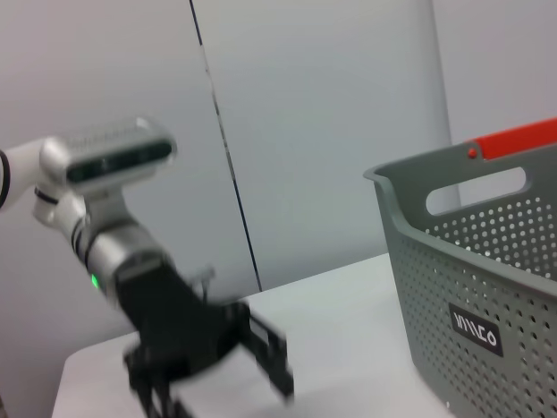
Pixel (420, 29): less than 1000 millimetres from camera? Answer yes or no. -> yes
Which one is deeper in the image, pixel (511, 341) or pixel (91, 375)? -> pixel (91, 375)
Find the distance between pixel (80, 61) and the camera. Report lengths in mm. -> approximately 729 millimetres
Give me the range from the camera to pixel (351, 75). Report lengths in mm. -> approximately 819 millimetres
